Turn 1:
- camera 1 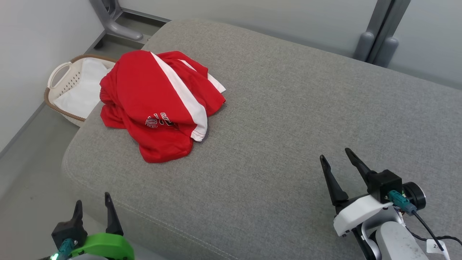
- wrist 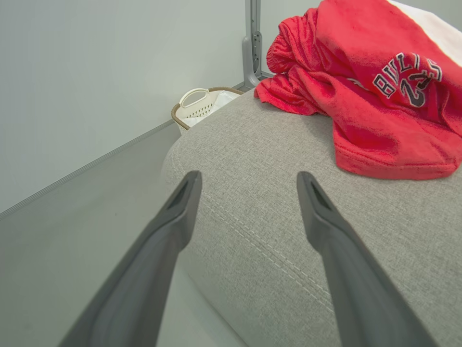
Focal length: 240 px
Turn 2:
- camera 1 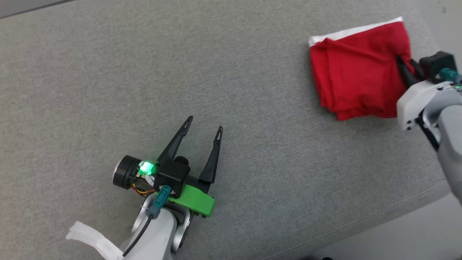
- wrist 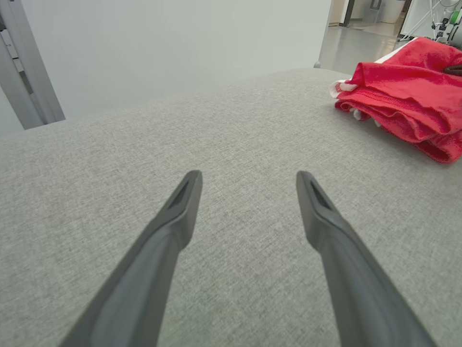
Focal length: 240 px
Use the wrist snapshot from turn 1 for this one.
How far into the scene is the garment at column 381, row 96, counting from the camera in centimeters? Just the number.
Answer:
19.3
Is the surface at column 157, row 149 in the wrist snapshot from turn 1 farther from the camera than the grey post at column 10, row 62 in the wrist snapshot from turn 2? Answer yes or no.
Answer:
yes
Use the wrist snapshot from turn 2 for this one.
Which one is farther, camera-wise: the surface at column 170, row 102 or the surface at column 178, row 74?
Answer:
surface at column 178, row 74
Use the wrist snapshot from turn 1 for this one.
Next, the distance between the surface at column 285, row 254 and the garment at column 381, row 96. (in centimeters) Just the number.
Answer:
15.8
